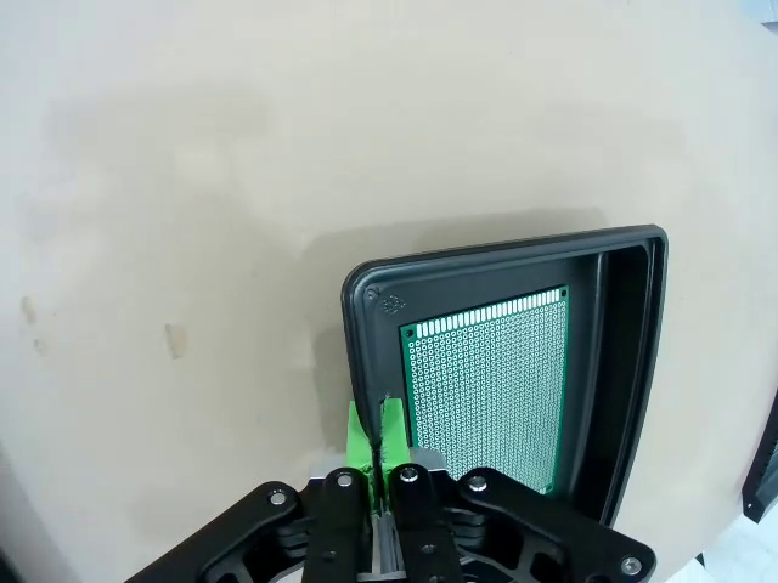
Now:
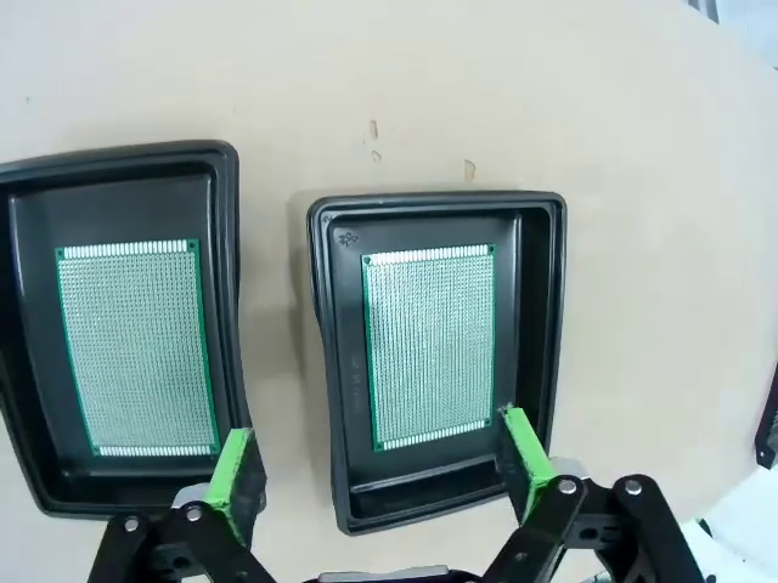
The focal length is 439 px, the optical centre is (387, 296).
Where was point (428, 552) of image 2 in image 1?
out of view
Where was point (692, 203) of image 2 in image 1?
hidden
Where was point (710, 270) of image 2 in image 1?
[673, 355]
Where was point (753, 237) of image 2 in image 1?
[743, 282]
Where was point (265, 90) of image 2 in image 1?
out of view
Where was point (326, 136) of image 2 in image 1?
out of view
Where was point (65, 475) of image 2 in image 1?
out of view
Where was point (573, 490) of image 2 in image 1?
on the gripper
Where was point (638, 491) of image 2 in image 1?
on the gripper
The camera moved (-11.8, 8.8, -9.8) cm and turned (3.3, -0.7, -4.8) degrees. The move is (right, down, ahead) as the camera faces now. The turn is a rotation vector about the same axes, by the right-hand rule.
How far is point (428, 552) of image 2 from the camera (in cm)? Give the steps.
In image 1: out of view, so can't triangulate
Depth by eye ≈ 28.4 cm
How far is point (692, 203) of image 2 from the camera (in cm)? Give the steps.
In image 1: hidden, so can't triangulate
Depth by eye ≈ 29.6 cm
